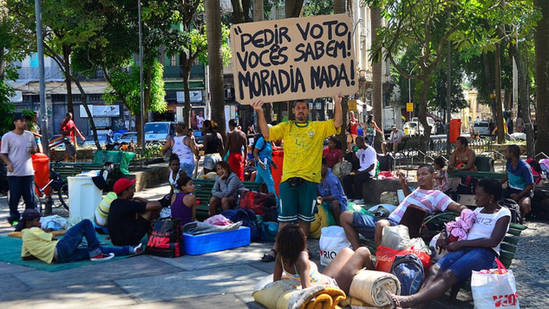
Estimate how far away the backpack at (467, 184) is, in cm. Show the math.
Endpoints: (456, 192), (478, 179)
Physical size ≈ 39.1 cm
Size in pixels = √((478 − 456)² + (192 − 179)²) = 26 px
Focal length ≈ 710 px
Distance from the camera = focal length × physical size ÷ size in pixels = 710 × 39.1 ÷ 26 = 1067.7 cm
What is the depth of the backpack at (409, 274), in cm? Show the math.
Endpoints: (407, 254), (407, 295)
Physical size ≈ 36.0 cm
Size in pixels = 295 − 254 = 41 px
Distance from the camera = focal length × physical size ÷ size in pixels = 710 × 36.0 ÷ 41 = 623.4 cm
